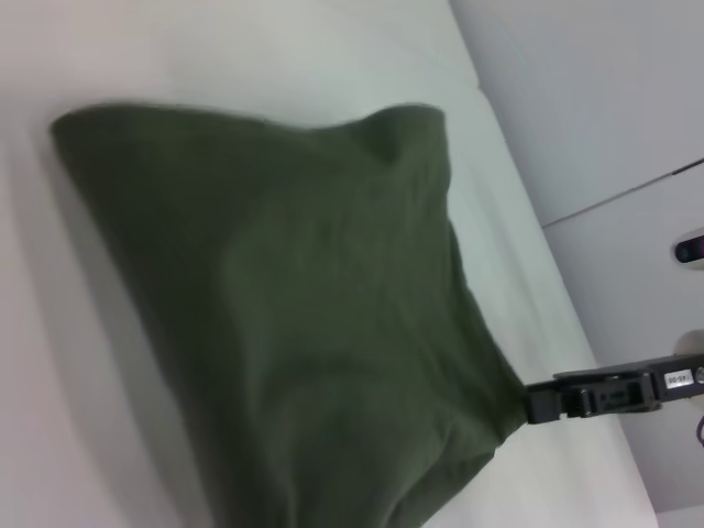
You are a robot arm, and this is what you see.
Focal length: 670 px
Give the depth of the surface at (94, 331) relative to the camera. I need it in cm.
24.3 centimetres
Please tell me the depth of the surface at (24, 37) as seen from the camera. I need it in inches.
10.7 inches
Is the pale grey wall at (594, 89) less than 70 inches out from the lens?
Yes
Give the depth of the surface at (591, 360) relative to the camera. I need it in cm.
78.9 centimetres
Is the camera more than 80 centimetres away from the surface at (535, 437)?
No
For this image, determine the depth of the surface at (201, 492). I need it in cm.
25.5 centimetres
